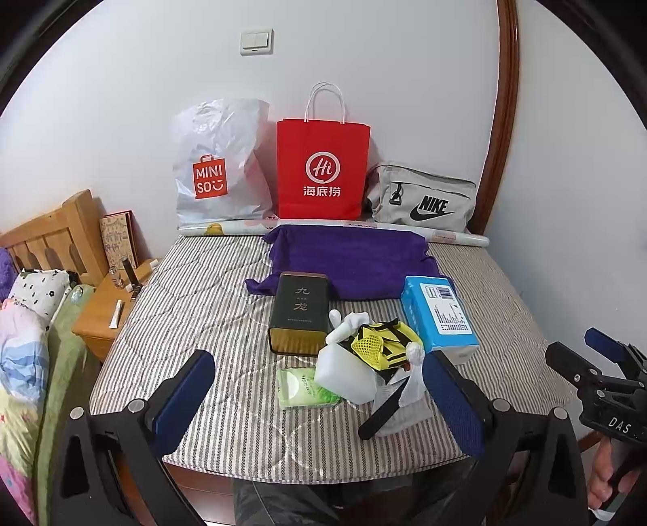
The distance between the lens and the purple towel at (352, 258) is 546 mm.
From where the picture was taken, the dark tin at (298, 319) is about 326 mm away.
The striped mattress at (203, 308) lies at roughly 410 mm from the camera.
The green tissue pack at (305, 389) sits 284 mm from the camera.
